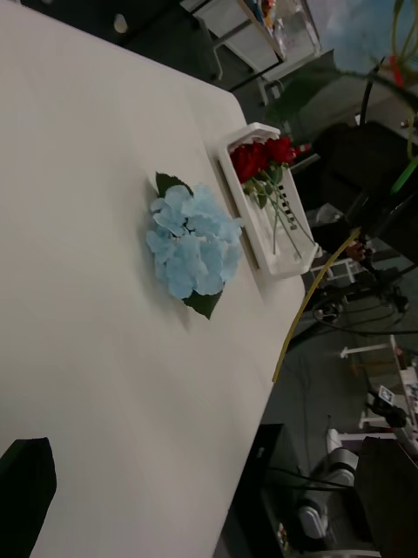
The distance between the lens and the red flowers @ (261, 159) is 84.9 cm.
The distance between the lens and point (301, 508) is 189.5 cm.
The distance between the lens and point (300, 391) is 321.2 cm.
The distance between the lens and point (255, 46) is 406.4 cm.
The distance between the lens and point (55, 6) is 165.2 cm.
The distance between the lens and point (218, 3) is 315.4 cm.
